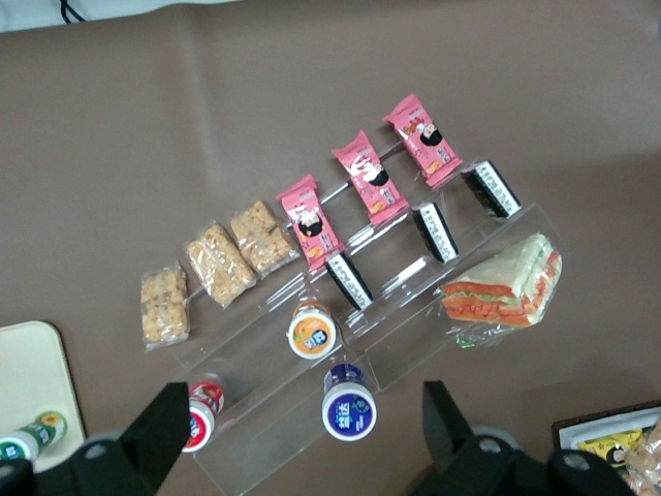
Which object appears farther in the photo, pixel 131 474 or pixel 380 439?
pixel 380 439

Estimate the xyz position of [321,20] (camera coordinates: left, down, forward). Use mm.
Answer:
(21, -351, 607)

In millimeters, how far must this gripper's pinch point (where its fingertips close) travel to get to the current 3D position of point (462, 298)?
331

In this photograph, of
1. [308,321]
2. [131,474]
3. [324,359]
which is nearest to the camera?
[131,474]

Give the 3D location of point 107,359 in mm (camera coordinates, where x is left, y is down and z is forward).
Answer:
(357, 174, 621)

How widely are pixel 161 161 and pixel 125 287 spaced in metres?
0.204

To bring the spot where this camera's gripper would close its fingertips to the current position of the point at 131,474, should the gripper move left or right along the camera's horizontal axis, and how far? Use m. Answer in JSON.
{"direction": "left", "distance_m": 0.033}

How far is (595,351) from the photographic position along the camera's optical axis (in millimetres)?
649

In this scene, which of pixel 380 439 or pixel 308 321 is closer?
pixel 308 321

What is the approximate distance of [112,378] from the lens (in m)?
0.622

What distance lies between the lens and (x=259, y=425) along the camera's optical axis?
1.629 ft

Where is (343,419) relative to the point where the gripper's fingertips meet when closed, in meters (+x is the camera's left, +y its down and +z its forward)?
(-0.018, 0.119, 0.245)

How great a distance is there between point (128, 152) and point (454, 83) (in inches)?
20.32

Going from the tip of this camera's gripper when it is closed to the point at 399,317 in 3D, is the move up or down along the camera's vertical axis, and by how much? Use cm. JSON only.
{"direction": "down", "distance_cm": 5.7}

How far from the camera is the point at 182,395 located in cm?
13.3

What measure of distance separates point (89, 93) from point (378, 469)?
74.6 cm

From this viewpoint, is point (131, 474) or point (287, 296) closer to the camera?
point (131, 474)

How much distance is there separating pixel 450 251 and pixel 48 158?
60.8 cm

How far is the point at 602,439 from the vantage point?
632 mm

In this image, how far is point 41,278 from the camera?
0.611m

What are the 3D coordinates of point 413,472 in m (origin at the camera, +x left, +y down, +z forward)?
(-0.129, 0.368, 0.648)

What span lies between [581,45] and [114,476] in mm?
786

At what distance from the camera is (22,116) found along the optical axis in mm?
598

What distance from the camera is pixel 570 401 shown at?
0.652 meters

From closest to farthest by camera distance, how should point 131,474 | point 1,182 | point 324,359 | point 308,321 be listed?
1. point 131,474
2. point 308,321
3. point 324,359
4. point 1,182

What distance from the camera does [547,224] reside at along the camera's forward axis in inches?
19.99

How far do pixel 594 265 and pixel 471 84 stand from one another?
0.353 m
